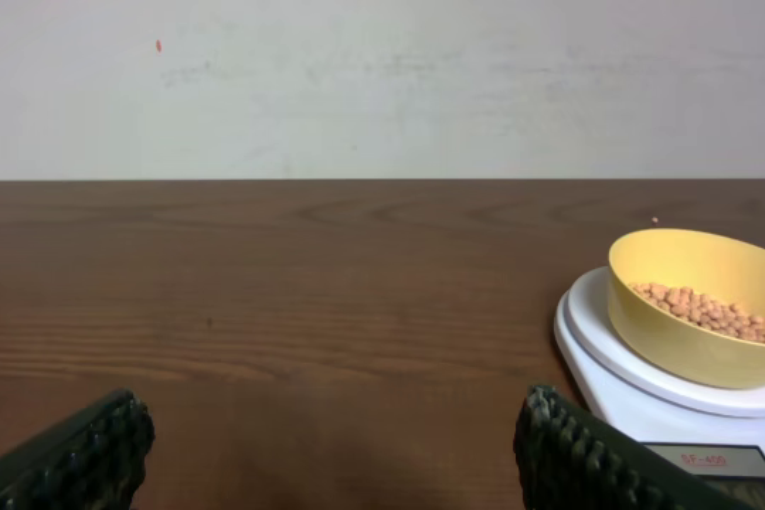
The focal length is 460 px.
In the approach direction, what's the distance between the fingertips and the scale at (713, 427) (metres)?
0.120
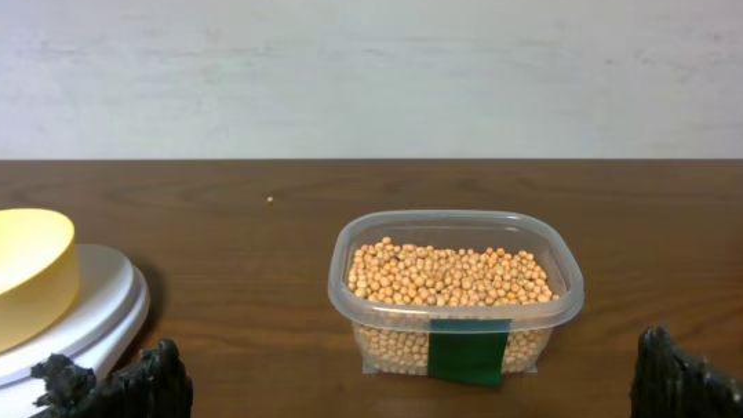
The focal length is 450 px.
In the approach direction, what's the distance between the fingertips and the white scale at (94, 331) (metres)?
0.161
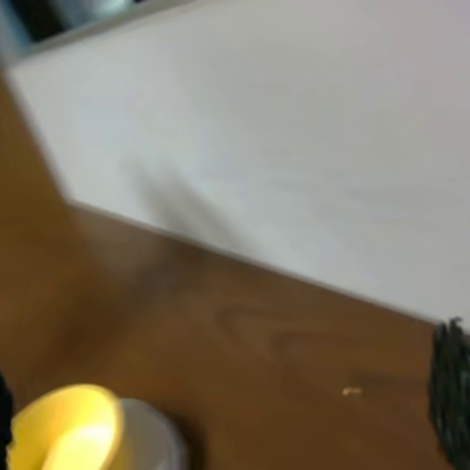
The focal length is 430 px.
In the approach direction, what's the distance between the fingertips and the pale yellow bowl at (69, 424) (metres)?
0.216
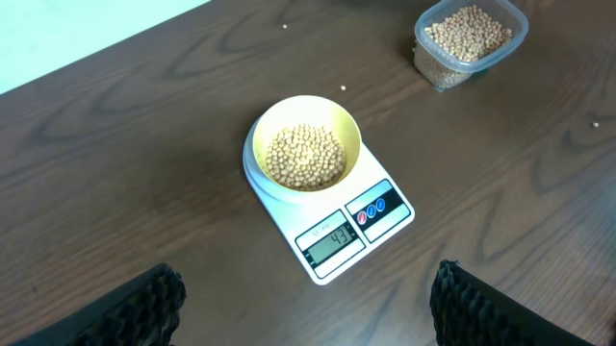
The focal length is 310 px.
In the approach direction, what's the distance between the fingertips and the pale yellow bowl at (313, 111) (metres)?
0.305
